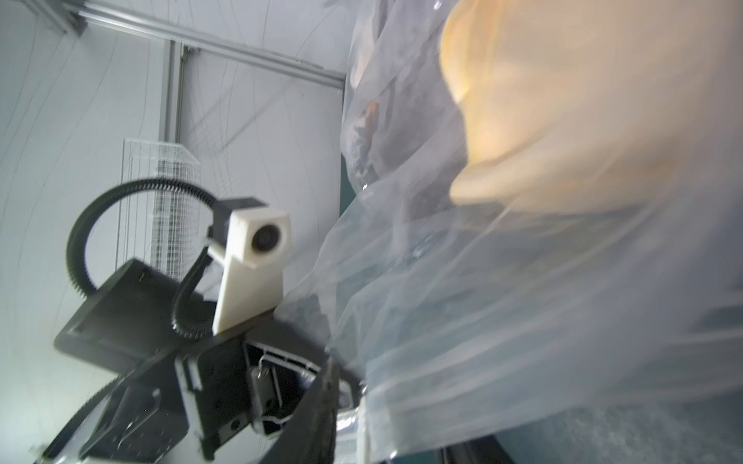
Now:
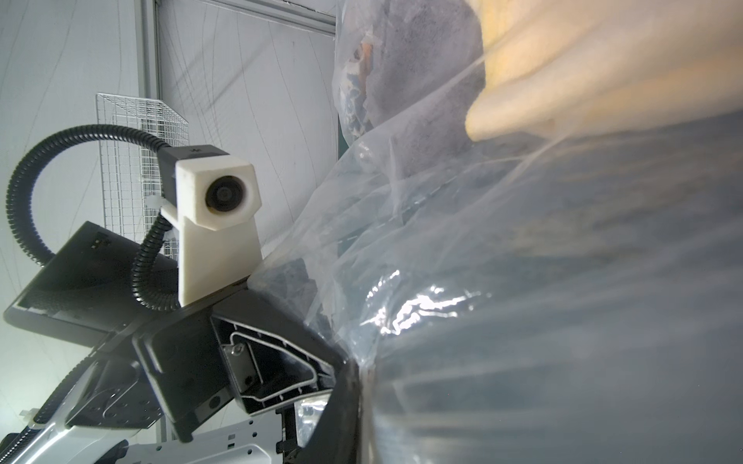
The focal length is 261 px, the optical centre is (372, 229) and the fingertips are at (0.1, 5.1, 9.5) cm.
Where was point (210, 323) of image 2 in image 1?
[242, 347]
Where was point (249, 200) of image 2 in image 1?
[282, 243]
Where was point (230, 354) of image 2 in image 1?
[256, 377]
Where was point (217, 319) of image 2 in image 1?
[248, 345]
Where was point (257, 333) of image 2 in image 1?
[284, 358]
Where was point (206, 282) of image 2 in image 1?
[238, 313]
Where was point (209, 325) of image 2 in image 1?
[241, 350]
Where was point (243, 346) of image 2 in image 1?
[267, 370]
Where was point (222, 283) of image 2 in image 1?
[251, 314]
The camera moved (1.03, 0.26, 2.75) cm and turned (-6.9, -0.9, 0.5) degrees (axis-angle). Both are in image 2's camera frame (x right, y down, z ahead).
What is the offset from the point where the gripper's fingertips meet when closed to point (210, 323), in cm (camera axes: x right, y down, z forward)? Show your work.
In image 1: (242, 347)
Lens distortion: small
With the camera's turn undone = (242, 347) rotated by (6.9, 0.9, -0.5) degrees = (254, 311)
Shift in x = 254 - 210 = 44 px
Pixels from centre = 254 - 372 = -118 px
Depth = (focal length × move right - pixels from centre × move ahead) / shift = (261 × 1.03 - (-118) × 2.75) / 44 = (268.83 - (-324.5)) / 44 = 593.33 / 44 = 13.5 cm
Right of the camera ≈ -8.5 cm
Down from the camera ≈ 4.6 cm
From the fingertips = (right, down, depth) - fingertips = (-8.5, 4.6, 13.5) - (0.1, 5.1, 9.5) = (-8.6, -0.5, 4.0) cm
If I closed now, would that point be between the fingertips? no
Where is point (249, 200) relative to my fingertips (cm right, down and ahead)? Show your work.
In image 1: (282, 243)
Lens distortion: small
With the camera's turn undone = (282, 243) rotated by (6.9, 0.9, -0.5) degrees = (287, 212)
Shift in x = 287 - 249 = 38 px
Pixels from centre = 287 - 372 = -85 px
Depth = (focal length × move right - pixels from centre × move ahead) / shift = (261 × 1.03 - (-85) × 2.75) / 38 = (268.83 - (-233.75)) / 38 = 502.58 / 38 = 13.2 cm
Right of the camera ≈ -6.3 cm
Down from the camera ≈ -1.3 cm
From the fingertips = (right, down, depth) - fingertips = (-6.3, -1.3, 13.2) - (0.1, 5.1, 9.5) = (-6.4, -6.4, 3.7) cm
If I closed now, would that point be between the fingertips? no
